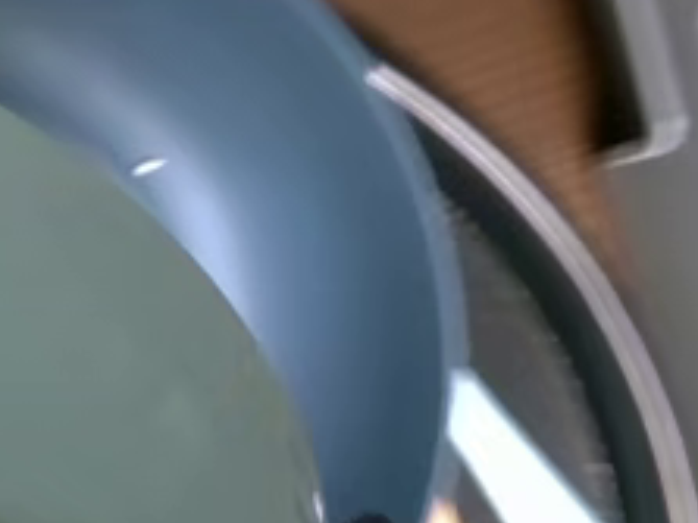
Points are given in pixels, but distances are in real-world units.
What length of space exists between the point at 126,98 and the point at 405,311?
0.072 metres

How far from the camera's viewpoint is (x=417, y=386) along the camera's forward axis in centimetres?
20.5

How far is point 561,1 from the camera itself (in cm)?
27.8

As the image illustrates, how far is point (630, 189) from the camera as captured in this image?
0.899 ft

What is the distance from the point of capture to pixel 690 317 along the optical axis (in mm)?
273

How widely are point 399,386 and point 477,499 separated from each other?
0.250 ft

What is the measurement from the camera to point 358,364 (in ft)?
0.696

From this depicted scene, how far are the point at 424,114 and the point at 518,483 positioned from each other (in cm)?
10.1

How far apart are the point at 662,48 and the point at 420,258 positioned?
0.305 feet

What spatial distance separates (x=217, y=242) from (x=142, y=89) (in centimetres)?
3.6

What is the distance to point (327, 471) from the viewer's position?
216mm

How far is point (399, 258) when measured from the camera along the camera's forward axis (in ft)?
0.659

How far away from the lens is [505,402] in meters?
0.272

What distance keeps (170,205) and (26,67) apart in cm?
4.1

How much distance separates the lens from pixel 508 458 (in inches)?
10.73

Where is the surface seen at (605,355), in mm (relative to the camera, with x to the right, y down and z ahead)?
(67, 25, 273)

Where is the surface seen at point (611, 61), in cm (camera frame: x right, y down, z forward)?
(7.2, -5.5, 28.0)

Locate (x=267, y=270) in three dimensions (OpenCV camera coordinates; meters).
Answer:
(-0.018, 0.002, 0.218)
